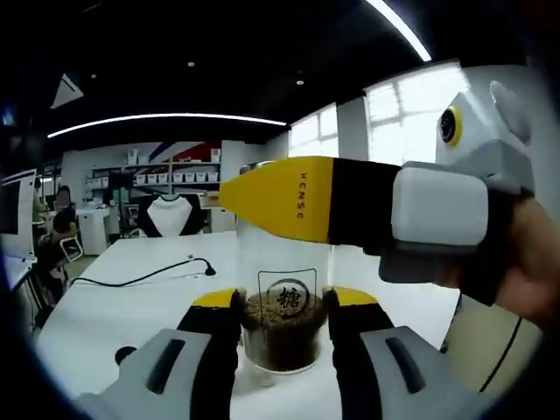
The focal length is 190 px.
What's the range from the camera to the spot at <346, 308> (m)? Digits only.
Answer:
0.080
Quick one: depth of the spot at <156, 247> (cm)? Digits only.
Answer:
73.8
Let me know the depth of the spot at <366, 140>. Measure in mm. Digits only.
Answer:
2424
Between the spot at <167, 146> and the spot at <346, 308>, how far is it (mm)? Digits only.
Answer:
5669
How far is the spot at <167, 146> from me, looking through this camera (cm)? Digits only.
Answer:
424.8
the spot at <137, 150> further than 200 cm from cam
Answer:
yes
